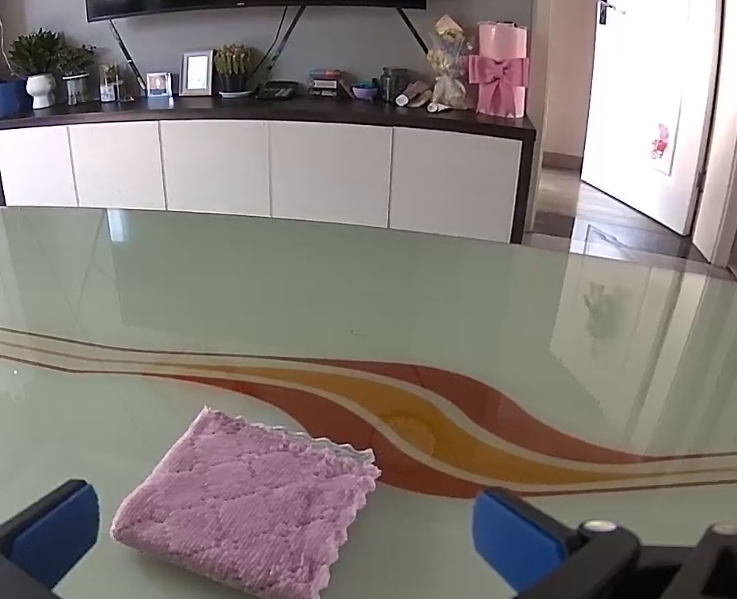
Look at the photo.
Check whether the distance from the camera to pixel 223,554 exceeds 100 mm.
yep
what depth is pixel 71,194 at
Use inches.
77.8
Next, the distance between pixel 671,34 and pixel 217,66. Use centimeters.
190.0
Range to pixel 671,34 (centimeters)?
211.5
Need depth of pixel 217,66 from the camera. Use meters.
1.971
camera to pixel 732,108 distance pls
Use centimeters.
186.0
